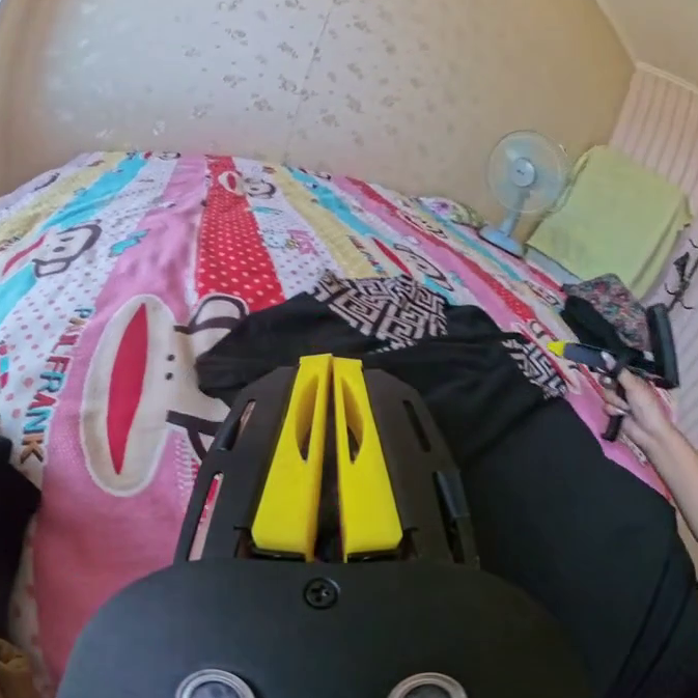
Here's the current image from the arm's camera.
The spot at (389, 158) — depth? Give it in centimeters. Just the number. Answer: 129.4
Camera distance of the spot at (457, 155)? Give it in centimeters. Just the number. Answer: 139.5
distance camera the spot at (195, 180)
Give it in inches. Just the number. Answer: 25.7
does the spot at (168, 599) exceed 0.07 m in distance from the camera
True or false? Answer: false
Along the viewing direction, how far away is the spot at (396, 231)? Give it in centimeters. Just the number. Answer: 82.0
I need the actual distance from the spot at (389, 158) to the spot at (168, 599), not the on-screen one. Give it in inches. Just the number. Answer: 64.1
